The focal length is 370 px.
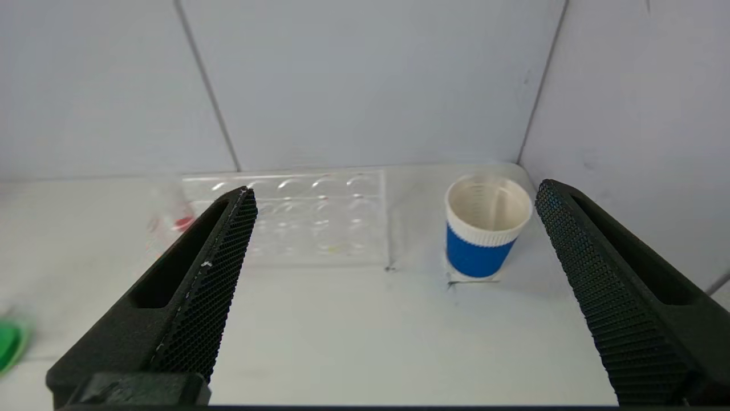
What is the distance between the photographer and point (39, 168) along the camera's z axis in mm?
532

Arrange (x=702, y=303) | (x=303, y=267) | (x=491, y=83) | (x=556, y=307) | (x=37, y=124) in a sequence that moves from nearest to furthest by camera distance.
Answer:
(x=702, y=303) → (x=556, y=307) → (x=303, y=267) → (x=491, y=83) → (x=37, y=124)

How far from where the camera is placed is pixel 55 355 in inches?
13.79

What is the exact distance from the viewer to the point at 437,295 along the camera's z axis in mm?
378

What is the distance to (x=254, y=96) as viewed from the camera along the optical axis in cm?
45.2

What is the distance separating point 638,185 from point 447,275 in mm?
188

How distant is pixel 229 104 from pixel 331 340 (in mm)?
309

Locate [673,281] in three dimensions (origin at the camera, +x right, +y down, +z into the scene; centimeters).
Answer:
(6.9, 1.6, 8.2)

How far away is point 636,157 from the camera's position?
296 millimetres

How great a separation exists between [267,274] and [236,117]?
0.683 ft

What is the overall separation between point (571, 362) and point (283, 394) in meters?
0.254

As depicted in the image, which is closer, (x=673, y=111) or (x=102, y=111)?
(x=673, y=111)

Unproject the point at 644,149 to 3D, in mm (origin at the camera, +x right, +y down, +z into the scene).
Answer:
(215, -48, 287)

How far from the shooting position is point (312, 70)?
430 mm

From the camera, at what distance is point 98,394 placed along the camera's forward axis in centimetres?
5.9

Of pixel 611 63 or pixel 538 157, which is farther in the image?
pixel 538 157

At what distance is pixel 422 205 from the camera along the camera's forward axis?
47.0cm

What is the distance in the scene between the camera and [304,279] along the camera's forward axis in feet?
1.307

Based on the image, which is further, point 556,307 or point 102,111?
point 102,111

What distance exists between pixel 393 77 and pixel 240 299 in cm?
30.2

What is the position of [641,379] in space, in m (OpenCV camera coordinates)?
(0.057, 0.035, 0.076)

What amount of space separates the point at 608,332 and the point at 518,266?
331 mm

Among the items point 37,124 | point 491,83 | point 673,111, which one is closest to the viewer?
point 673,111
